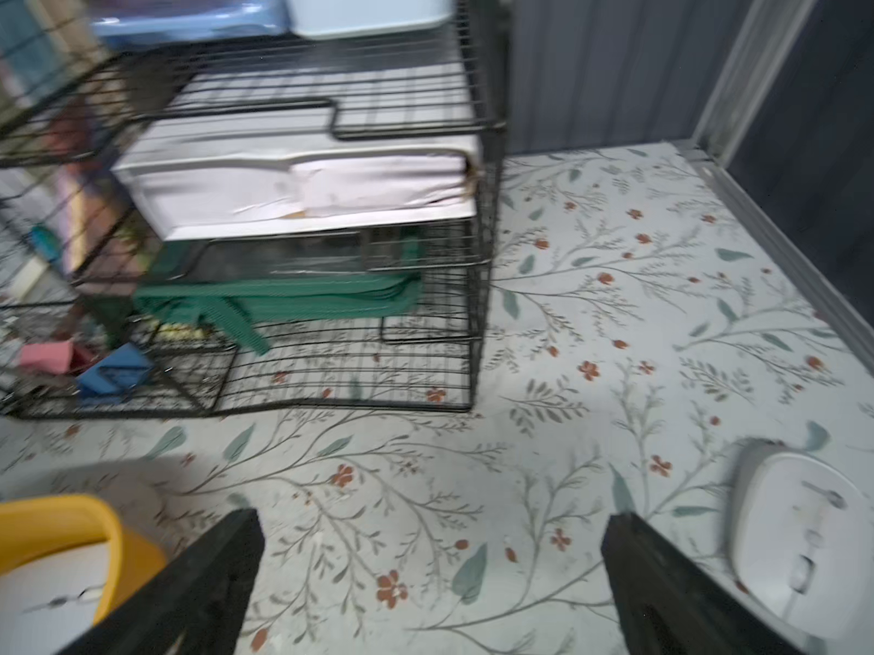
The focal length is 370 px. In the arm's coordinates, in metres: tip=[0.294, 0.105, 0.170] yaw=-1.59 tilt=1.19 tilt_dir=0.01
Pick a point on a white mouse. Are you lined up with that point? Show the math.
White mouse: pixel (803, 535)
Spot straight below the gripper: (459, 608)
Offset right in the picture ≈ 0.194 m
Offset up in the picture ≈ 0.029 m
Picture right, in the arm's axes = (cos(yaw), sin(yaw)) = (cos(-1.59), sin(-1.59)) = (-0.019, -1.000)
Picture up, in the arm's axes = (-sin(yaw), cos(yaw)) = (1.000, -0.019)
Move = offset right * picture right + offset up * picture up = 0.194 * (-0.019, -1.000) + 0.029 * (1.000, -0.019) = (0.025, -0.195) m
New position = tip + move = (0.294, 0.105) + (0.025, -0.195) = (0.319, -0.090) m
Distance to move = sqrt(0.025^2 + (-0.195)^2) = 0.197 m
Lined up (within 0.02 m)? 0.197 >= 0.02, so no
